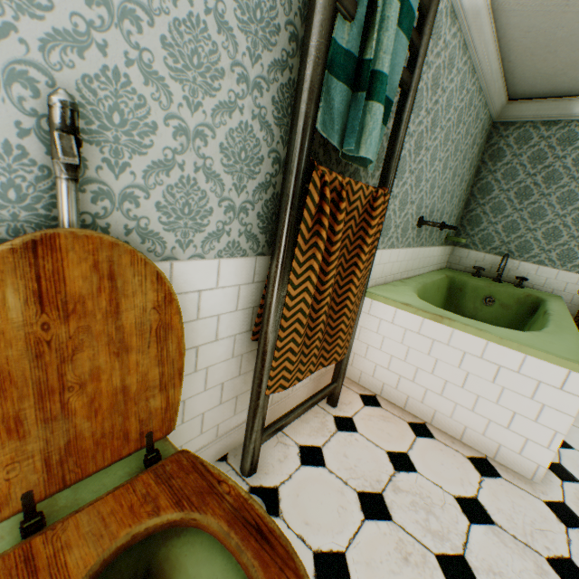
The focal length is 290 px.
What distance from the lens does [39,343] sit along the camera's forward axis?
70 cm

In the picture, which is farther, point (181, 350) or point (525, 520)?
point (525, 520)

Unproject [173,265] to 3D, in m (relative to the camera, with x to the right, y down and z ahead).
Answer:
(-0.43, -0.09, 1.08)

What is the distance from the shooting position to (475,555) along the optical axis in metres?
1.38

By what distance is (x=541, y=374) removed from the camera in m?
1.77

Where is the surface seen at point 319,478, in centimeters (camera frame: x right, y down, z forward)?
(17, 106, 163)

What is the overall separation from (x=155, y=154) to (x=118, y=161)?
0.11 m

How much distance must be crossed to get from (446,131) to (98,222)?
3172mm

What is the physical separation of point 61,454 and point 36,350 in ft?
0.99

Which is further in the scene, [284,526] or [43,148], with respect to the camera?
[284,526]

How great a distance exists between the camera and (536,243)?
13.0 ft

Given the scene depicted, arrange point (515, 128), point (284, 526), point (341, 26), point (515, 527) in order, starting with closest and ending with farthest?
point (341, 26) → point (284, 526) → point (515, 527) → point (515, 128)

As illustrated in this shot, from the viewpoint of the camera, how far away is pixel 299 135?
108 centimetres

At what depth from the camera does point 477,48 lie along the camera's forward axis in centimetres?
262

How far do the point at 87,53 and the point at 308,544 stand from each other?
1.92m

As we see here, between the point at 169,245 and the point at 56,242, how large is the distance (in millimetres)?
367

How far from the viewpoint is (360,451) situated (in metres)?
1.86

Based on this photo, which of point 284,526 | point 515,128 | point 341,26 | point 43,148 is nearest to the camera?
point 43,148

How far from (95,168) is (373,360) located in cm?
229

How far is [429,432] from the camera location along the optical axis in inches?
83.9

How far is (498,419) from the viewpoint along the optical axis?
1.94 m

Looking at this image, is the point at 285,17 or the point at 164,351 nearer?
the point at 164,351

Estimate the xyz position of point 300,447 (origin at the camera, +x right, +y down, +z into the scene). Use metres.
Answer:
(0.07, 0.99, 1.81)
